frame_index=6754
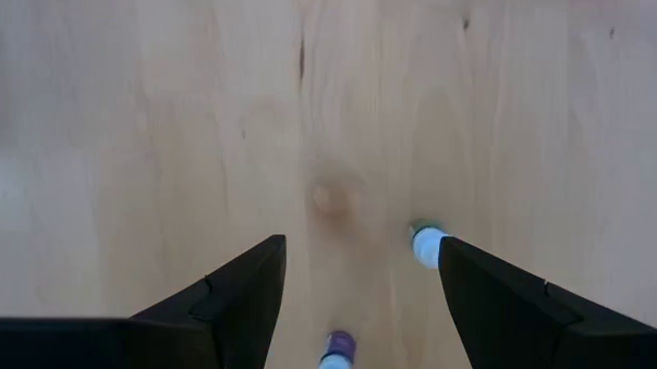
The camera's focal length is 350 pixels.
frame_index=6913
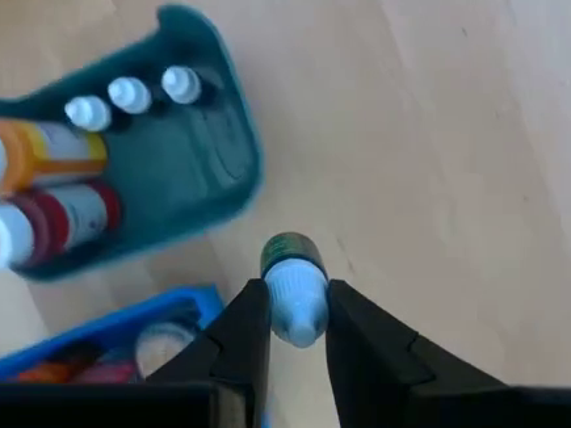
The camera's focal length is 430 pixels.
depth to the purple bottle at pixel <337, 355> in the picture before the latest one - 18.5 centimeters
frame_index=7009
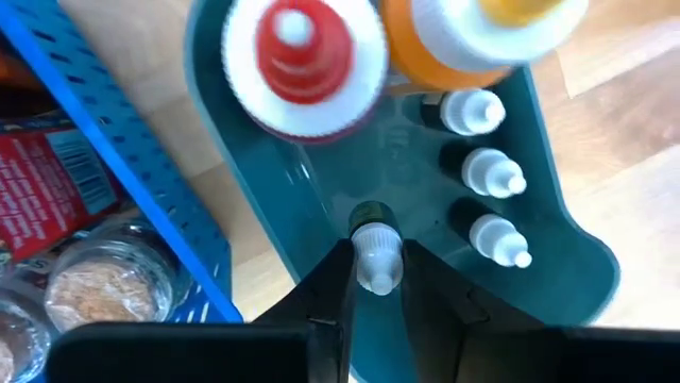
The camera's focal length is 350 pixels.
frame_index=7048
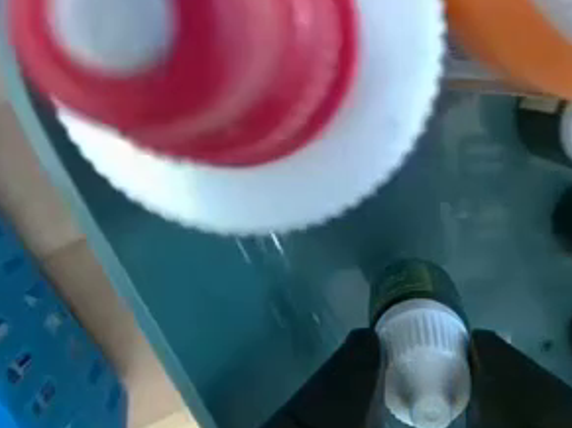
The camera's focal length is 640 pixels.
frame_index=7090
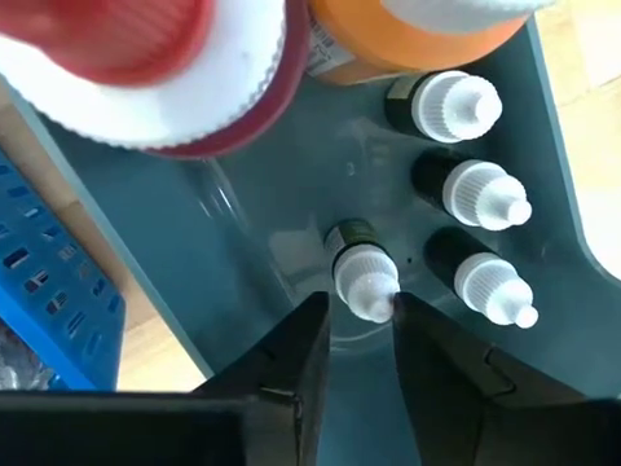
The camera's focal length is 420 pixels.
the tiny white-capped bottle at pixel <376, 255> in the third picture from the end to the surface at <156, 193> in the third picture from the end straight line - 7.6 centimeters
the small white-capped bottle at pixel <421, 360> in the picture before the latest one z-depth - 9.1 centimeters
